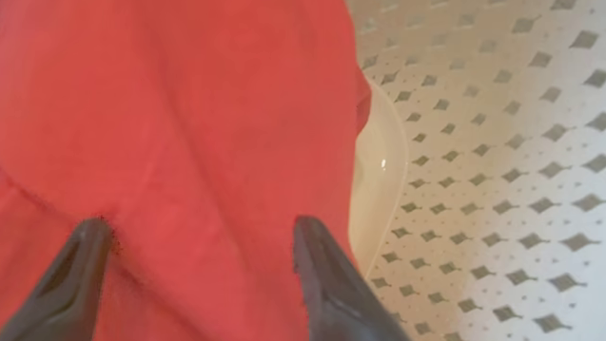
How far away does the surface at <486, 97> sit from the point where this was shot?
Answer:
7.1in
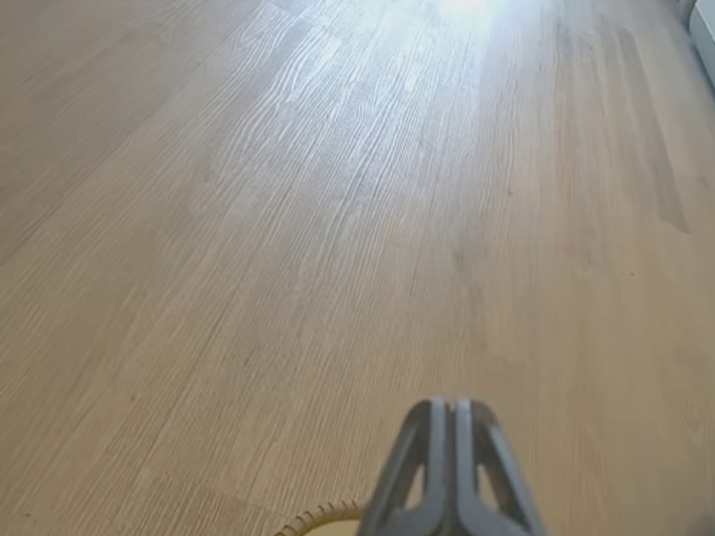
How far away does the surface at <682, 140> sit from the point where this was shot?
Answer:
66.2in
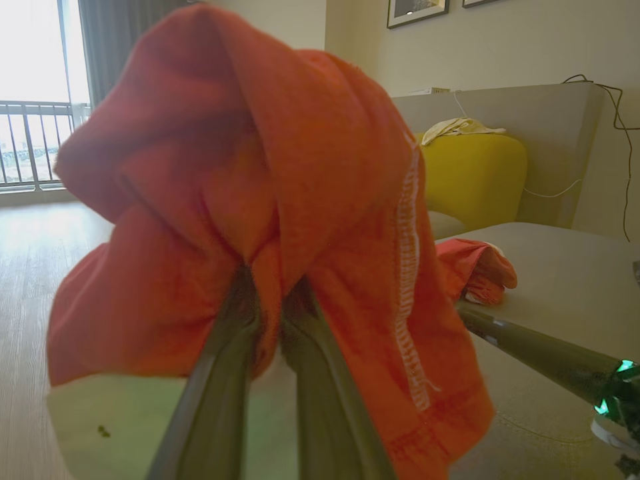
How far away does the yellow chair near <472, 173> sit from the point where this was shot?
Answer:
53.4in
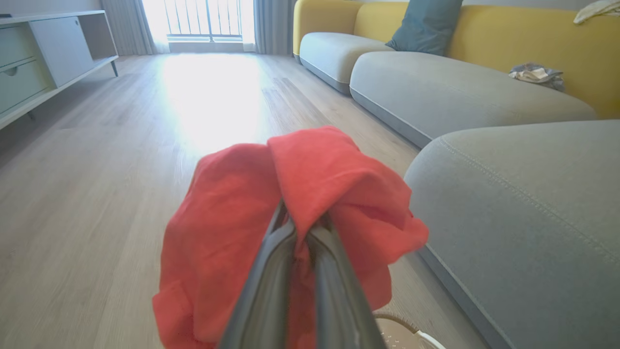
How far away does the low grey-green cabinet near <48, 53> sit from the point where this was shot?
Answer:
42.2in
